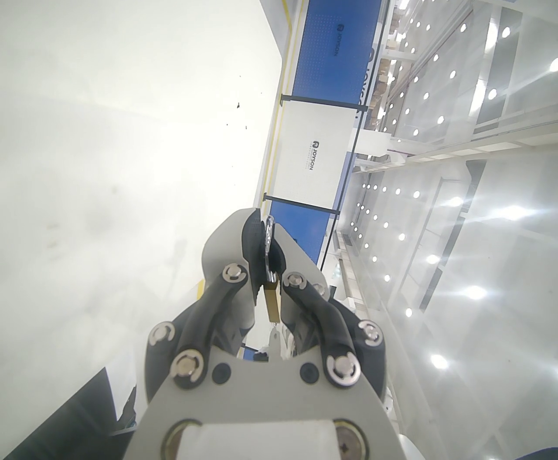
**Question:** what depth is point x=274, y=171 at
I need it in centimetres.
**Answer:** 312 cm

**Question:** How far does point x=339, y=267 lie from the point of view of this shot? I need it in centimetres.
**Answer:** 668 cm

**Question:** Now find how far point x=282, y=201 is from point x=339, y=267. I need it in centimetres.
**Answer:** 433 cm

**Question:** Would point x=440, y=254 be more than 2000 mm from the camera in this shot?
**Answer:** yes

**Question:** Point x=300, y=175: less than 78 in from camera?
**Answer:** no

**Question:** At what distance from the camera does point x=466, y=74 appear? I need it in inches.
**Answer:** 140 in

